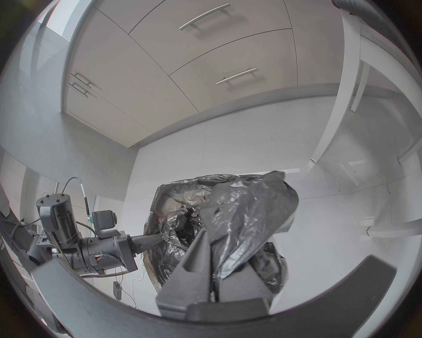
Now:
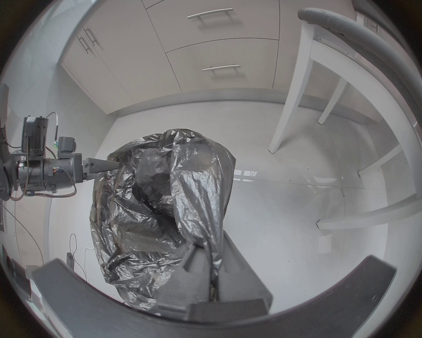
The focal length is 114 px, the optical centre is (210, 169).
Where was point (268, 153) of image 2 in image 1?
[311, 162]
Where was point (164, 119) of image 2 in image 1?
[187, 143]
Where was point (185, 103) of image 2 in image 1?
[204, 121]
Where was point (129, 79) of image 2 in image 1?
[140, 112]
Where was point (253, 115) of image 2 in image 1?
[283, 119]
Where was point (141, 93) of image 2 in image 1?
[157, 122]
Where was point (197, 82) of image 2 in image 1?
[213, 97]
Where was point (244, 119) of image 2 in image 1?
[275, 126]
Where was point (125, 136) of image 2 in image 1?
[152, 167]
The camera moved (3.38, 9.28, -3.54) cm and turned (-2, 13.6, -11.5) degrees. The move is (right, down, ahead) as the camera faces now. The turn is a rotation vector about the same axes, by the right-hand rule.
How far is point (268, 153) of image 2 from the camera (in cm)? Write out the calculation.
In image 1: (311, 162)
Lens distortion: too large to triangulate
Estimated depth ≈ 42.5 cm
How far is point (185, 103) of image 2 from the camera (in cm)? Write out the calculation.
In image 1: (204, 121)
Lens distortion: too large to triangulate
Estimated depth ≈ 65.7 cm
